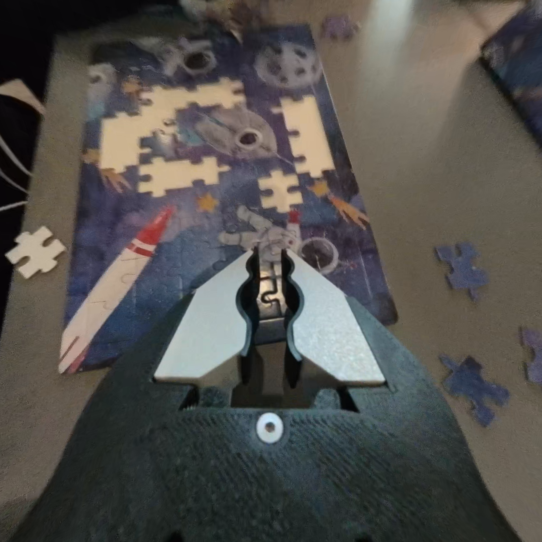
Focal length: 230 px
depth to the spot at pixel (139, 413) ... 2 in.
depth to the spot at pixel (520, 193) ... 7 in.
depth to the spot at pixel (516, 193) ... 7 in.
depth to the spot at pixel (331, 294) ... 4 in.
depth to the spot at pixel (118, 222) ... 7 in.
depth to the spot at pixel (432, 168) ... 7 in.
